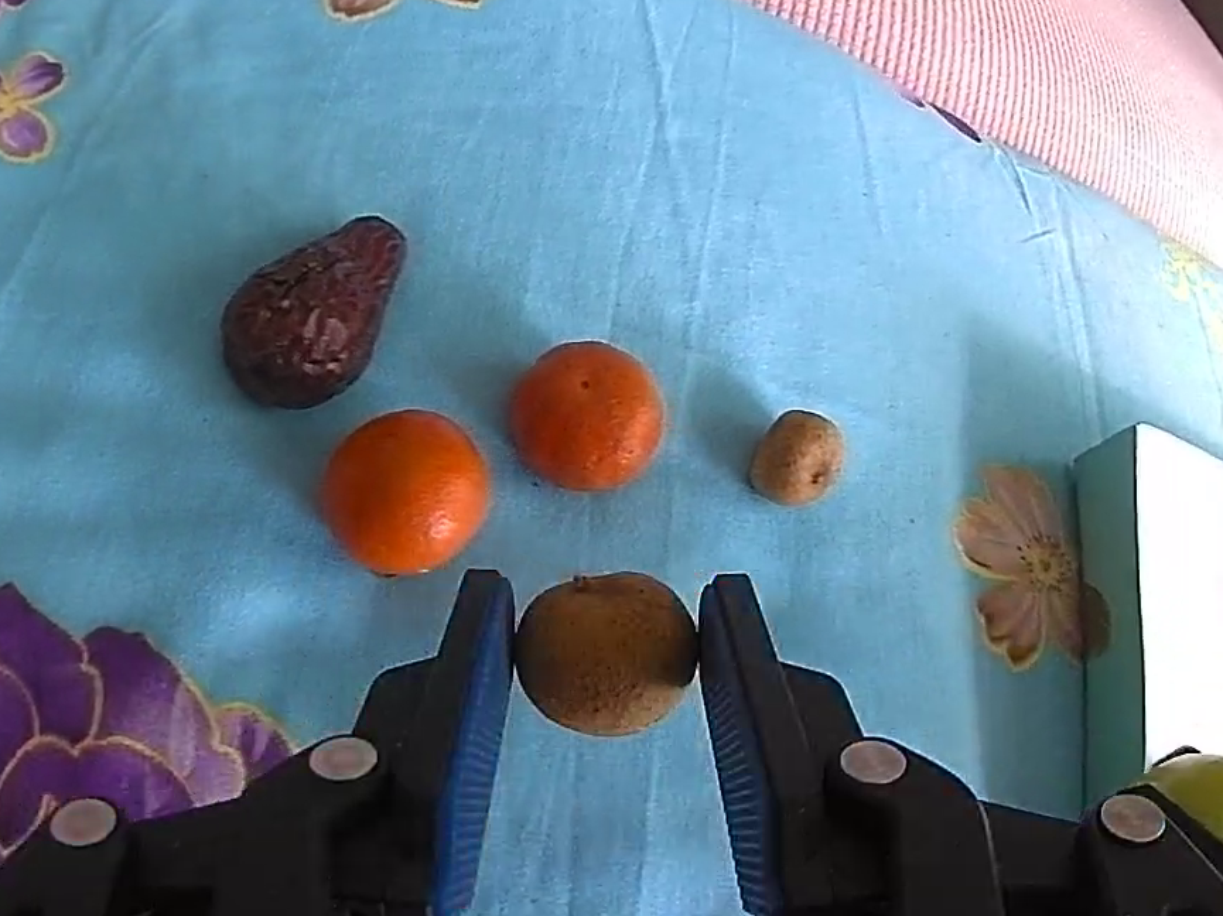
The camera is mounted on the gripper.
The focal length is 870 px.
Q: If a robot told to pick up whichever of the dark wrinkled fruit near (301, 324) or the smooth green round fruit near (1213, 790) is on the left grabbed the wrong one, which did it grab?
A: The smooth green round fruit.
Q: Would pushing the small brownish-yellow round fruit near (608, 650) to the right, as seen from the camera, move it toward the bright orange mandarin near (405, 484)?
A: No.
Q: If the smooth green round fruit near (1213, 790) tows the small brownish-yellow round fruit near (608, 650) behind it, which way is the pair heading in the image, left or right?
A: Right.
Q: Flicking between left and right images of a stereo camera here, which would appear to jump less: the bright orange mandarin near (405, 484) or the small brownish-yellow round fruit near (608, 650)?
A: The bright orange mandarin.
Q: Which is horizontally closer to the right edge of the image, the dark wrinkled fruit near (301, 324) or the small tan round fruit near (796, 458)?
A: The small tan round fruit.
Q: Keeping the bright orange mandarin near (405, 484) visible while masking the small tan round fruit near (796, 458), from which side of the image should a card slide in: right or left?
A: Right.
